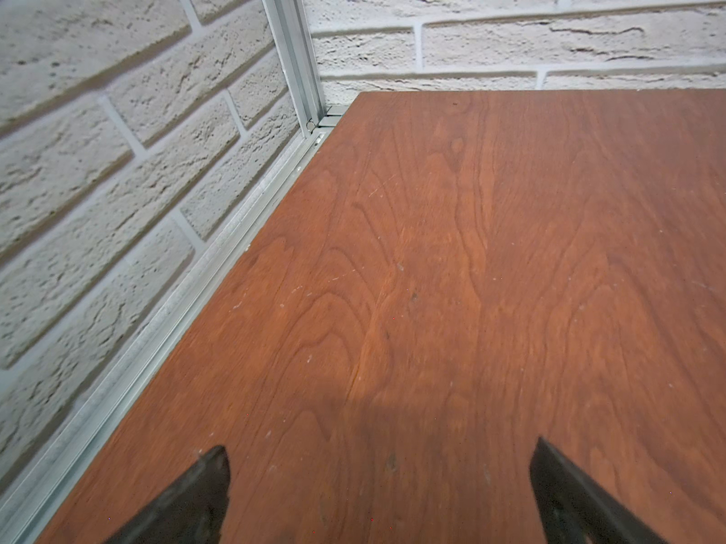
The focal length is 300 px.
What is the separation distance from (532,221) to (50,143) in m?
0.322

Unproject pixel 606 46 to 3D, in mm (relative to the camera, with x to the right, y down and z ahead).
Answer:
(264, -227, 318)

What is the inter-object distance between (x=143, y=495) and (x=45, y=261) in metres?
0.154

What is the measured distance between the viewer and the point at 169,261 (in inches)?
11.44

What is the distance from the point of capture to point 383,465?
0.142 m

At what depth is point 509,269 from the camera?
7.82 inches

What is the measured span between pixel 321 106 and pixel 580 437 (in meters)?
0.464

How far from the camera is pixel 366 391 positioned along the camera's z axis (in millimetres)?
167

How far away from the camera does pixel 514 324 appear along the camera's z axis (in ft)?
0.570

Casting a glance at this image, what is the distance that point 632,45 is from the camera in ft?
1.020

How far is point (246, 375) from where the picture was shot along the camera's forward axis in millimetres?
188

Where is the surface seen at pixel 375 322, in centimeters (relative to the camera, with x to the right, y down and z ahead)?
(0.9, 3.0, 19.3)

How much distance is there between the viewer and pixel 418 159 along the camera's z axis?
30.2 centimetres

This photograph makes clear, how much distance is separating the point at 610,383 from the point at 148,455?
242 millimetres

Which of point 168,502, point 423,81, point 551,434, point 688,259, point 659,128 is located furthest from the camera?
point 423,81

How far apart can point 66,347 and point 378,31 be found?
423 millimetres

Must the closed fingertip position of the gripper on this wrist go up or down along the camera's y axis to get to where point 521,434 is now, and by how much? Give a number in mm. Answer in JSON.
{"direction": "down", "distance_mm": 19}

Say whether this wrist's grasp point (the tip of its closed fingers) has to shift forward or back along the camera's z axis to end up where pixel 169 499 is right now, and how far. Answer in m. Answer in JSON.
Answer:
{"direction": "back", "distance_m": 0.019}

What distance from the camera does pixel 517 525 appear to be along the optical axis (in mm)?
118

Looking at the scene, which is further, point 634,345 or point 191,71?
point 191,71

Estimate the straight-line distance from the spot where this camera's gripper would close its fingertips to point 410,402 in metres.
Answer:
0.069

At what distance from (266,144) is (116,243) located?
19.4cm

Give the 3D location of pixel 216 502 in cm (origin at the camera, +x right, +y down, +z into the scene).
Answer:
(-4.0, 6.0, 8.7)

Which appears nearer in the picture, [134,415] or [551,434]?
[551,434]

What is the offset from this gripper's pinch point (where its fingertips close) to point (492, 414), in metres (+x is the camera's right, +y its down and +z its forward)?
(0.059, 0.013, 0.054)

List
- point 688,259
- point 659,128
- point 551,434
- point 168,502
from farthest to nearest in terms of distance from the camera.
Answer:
1. point 659,128
2. point 688,259
3. point 551,434
4. point 168,502

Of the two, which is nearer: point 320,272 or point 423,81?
point 320,272
